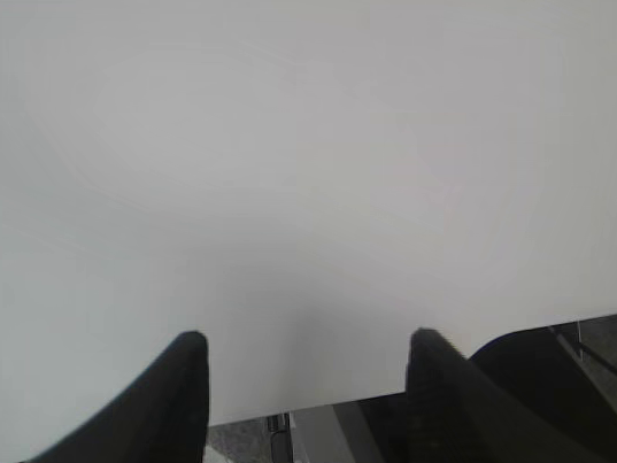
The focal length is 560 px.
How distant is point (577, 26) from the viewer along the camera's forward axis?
13.54 inches

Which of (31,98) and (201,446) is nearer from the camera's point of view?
(201,446)

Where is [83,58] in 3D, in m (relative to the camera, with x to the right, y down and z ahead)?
(-0.128, -0.099, 0.320)

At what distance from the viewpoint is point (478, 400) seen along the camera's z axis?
3.53 inches

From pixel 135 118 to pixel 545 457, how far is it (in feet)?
0.976

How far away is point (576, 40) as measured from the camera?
1.129 feet

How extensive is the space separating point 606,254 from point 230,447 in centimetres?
137.1

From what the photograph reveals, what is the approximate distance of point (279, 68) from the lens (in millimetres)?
331

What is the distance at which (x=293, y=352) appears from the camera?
0.336 meters

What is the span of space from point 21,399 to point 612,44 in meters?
0.405

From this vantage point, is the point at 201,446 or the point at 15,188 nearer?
the point at 201,446

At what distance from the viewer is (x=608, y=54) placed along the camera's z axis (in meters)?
0.346

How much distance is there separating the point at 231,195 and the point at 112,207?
0.226 ft

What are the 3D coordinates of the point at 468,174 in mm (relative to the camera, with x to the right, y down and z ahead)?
(96, -35, 344)

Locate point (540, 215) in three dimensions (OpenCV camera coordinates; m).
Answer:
(0.141, -0.010, 0.349)

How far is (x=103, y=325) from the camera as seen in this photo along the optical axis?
12.82 inches

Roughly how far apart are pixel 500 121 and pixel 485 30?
5.5 cm

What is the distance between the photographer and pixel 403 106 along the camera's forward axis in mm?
338

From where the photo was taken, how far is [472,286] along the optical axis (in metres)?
0.347

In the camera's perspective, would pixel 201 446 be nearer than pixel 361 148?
Yes

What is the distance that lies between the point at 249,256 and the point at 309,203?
0.155 ft
